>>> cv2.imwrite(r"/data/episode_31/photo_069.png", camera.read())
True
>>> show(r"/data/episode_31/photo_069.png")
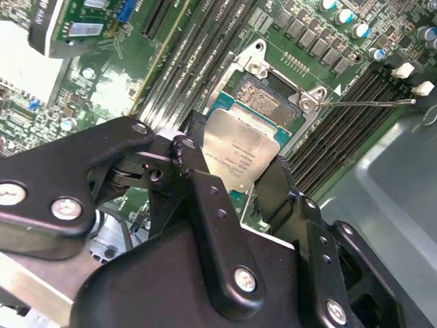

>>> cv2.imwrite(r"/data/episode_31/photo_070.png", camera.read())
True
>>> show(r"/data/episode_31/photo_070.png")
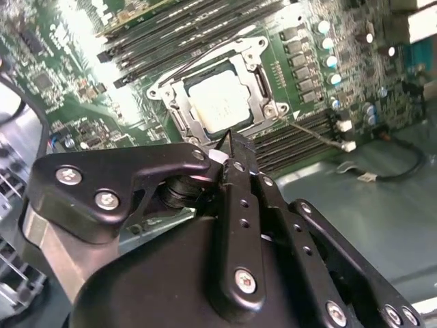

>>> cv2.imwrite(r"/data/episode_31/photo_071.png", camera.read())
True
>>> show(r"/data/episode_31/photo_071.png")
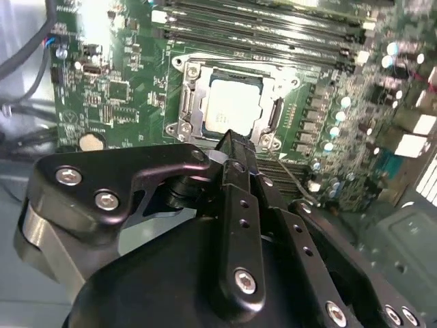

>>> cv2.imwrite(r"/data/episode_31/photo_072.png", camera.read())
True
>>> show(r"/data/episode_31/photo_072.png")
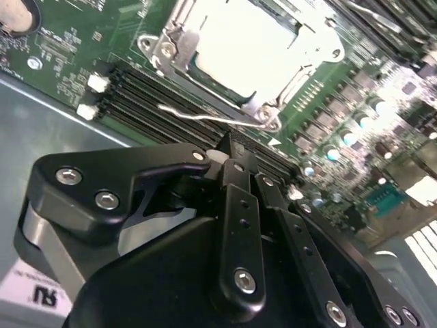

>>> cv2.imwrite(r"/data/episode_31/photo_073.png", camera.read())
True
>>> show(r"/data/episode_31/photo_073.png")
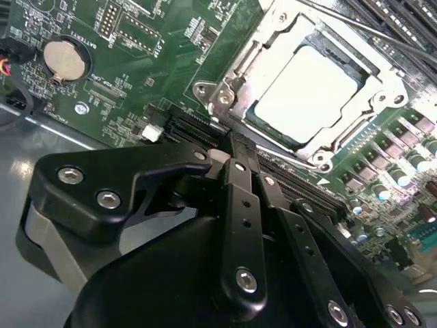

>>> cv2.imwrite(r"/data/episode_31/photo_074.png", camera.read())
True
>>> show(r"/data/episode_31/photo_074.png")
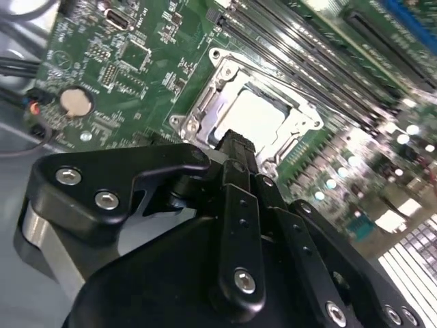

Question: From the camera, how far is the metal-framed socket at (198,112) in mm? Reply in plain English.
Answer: Measured from the camera, the metal-framed socket at (198,112) is 198 mm away.

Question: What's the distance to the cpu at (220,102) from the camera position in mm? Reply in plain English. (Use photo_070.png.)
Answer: The range from the camera to the cpu at (220,102) is 220 mm.

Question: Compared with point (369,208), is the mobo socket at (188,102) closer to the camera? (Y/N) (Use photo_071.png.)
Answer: Y

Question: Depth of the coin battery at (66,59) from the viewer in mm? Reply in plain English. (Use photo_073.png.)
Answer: From where the picture was taken, the coin battery at (66,59) is about 135 mm away.

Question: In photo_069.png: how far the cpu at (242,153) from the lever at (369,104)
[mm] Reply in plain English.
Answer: Taking depth into account, the cpu at (242,153) and the lever at (369,104) are 115 mm apart.

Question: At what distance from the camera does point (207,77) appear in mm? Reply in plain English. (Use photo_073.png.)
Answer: Point (207,77) is at a depth of 146 mm.

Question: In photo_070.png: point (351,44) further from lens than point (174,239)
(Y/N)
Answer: Y

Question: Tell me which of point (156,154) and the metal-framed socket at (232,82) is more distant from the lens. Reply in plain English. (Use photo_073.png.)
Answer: Of point (156,154) and the metal-framed socket at (232,82), the more distant from the viewpoint is the metal-framed socket at (232,82).

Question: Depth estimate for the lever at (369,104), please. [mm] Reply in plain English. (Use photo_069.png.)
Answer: The camera sees the lever at (369,104) at a depth of 198 mm.

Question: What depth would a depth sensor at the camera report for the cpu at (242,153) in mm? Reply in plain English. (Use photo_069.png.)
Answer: Relative to the camera, the cpu at (242,153) sits at a depth of 151 mm.

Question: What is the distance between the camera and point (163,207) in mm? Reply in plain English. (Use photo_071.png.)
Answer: The distance from the camera to point (163,207) is 110 mm.

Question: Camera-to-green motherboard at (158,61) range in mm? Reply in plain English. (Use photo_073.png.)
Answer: The depth of the green motherboard at (158,61) is 141 mm.

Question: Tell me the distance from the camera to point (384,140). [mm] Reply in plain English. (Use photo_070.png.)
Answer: Along the camera's viewing axis, point (384,140) is 242 mm out.

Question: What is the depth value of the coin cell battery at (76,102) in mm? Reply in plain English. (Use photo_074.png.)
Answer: In camera coordinates, the coin cell battery at (76,102) has a depth of 189 mm.

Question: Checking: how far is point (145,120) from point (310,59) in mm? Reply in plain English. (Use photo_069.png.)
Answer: The real-world distance between point (145,120) and point (310,59) is approximately 130 mm.

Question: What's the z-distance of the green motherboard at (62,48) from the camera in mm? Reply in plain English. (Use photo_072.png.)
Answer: Relative to the camera, the green motherboard at (62,48) sits at a depth of 158 mm.

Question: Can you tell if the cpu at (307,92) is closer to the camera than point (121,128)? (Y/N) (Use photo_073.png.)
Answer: Y

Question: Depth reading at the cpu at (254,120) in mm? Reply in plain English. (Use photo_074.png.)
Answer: The estimated depth of the cpu at (254,120) from the camera is 201 mm.

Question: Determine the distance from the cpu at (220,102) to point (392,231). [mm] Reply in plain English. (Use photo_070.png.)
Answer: The Euclidean distance from the cpu at (220,102) to point (392,231) measures 152 mm.

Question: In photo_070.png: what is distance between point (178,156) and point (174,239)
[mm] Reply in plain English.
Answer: Taking depth into account, point (178,156) and point (174,239) are 42 mm apart.

